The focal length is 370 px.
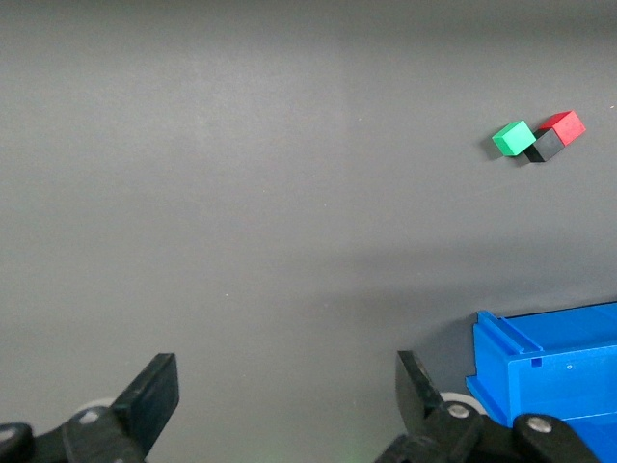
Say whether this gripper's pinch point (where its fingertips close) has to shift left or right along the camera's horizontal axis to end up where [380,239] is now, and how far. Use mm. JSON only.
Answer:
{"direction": "right", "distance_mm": 117}

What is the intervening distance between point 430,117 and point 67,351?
69.0 cm

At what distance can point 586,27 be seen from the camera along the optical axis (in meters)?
0.53

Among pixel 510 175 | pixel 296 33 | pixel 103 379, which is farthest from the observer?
pixel 103 379

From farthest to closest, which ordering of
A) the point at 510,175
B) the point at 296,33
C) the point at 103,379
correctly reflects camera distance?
the point at 103,379 > the point at 510,175 > the point at 296,33

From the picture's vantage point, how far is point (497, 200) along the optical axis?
573 millimetres

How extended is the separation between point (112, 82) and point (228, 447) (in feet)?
2.03

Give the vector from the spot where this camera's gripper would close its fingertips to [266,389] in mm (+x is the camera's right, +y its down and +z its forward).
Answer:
(-66, 198, 466)

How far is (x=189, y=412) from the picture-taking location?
0.64 metres

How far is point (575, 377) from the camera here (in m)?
0.62

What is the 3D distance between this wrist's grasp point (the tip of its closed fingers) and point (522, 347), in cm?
43.0

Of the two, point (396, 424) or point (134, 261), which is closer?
point (134, 261)

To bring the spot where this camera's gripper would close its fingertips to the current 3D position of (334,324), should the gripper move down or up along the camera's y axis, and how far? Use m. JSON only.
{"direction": "down", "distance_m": 0.083}

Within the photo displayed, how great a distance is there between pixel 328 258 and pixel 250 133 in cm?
22.4

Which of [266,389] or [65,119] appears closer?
[65,119]

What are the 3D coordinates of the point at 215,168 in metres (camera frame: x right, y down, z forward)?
(-0.144, -0.101, 0.559)

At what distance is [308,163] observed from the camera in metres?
0.56

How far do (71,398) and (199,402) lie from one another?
0.22 meters

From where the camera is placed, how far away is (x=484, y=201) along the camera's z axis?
1.880ft

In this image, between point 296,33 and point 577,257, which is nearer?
point 296,33

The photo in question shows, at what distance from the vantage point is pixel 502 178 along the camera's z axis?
0.57 metres

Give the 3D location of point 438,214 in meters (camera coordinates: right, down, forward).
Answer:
(0.196, -0.032, 0.576)

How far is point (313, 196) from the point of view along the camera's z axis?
0.57 meters

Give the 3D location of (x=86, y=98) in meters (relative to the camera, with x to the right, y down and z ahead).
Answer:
(-0.327, -0.199, 0.538)

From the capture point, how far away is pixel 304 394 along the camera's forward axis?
63.3 centimetres

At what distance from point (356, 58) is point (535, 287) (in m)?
0.46

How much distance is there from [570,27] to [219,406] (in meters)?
0.80
